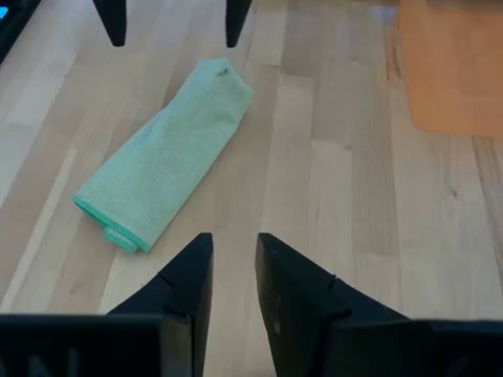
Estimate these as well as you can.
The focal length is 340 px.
<question>The green towel at (139,187): how wide? Measure in millimetres. A rough figure will do. Number only.</question>
<answer>88</answer>
<question>I'd like the distance from the camera to the green towel at (139,187). Measure in millimetres. A rough figure will do. Number only.</question>
<answer>353</answer>
